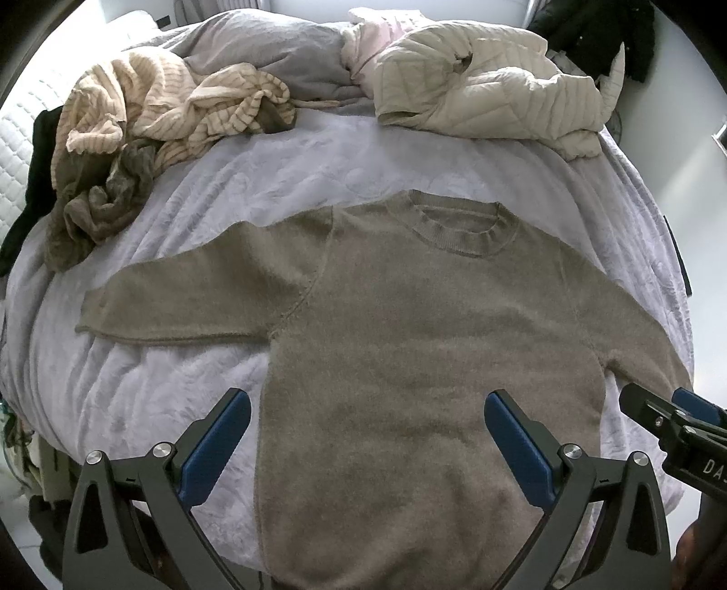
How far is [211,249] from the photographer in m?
0.334

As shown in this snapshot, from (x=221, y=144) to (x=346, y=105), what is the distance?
25.7cm

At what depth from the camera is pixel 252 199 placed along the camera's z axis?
1.195 feet

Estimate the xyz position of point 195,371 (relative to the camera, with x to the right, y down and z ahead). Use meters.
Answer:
(-0.197, 0.074, 0.277)

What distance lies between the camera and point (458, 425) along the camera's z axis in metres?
0.257

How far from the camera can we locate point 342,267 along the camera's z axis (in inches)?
12.66

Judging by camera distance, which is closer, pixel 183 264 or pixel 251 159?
pixel 183 264

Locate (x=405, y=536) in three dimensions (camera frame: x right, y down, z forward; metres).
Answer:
(0.040, 0.228, 0.210)

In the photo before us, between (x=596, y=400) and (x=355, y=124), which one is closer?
(x=596, y=400)

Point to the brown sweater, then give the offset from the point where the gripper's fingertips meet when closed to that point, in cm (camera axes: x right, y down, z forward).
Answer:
[400, 345], offset (3.6, 0.4, 15.6)

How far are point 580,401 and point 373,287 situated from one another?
300 mm

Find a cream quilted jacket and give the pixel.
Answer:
[482, 86]

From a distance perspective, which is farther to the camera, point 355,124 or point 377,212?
point 355,124

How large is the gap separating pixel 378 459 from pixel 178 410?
230 millimetres

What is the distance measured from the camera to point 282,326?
29.9cm

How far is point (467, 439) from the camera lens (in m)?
0.252

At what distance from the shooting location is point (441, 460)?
243 mm

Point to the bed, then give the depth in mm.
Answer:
(291, 164), 388 mm

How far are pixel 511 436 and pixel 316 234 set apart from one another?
313mm

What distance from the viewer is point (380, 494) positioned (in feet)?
0.756
